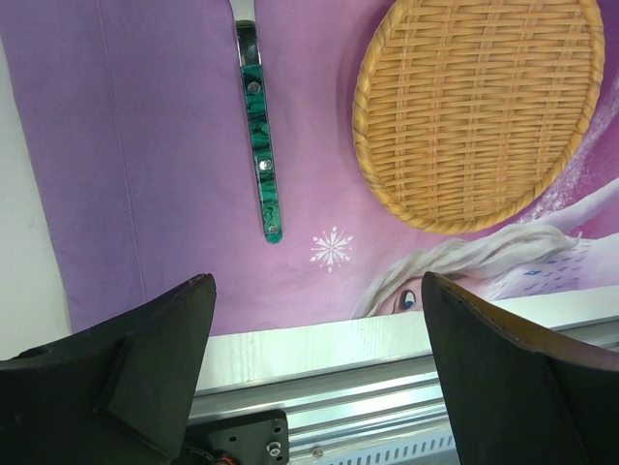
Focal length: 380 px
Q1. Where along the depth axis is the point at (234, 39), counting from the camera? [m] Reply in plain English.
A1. 0.207 meters, roughly.

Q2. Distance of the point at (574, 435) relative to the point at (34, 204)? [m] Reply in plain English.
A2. Just about 0.267 meters.

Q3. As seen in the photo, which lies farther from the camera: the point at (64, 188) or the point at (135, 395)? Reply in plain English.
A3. I think the point at (64, 188).

